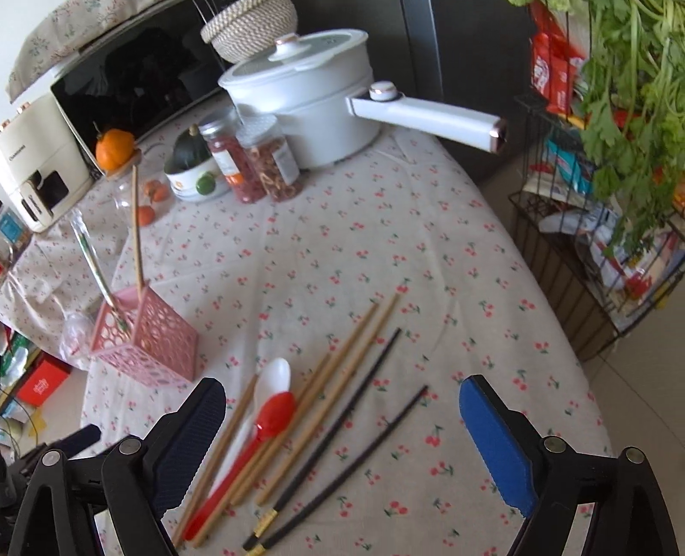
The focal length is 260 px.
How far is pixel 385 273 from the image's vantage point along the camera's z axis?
1.111 ft

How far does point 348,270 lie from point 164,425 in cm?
28.6

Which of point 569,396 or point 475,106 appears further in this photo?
point 475,106

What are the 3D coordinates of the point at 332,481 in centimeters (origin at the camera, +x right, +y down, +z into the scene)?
(-1.0, 16.0, 22.6)

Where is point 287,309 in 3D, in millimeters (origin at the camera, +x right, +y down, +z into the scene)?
(-61, 24, 342)

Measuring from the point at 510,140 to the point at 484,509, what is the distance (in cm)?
92.7

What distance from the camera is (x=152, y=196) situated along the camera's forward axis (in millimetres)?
533

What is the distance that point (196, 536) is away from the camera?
0.671 ft

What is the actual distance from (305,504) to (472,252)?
299 millimetres

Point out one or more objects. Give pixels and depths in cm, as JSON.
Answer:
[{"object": "long handle", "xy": [423, 115], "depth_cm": 32.9}, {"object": "red spoon", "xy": [256, 440], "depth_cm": 25.0}]

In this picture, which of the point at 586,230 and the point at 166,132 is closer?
the point at 586,230

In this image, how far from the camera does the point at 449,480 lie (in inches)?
7.95

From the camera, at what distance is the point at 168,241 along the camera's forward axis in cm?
47.0

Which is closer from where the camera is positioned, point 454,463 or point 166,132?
point 454,463

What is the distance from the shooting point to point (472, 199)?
37.1 cm

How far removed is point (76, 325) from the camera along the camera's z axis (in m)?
0.572

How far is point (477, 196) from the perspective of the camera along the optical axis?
375 millimetres

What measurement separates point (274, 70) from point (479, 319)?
0.377 metres
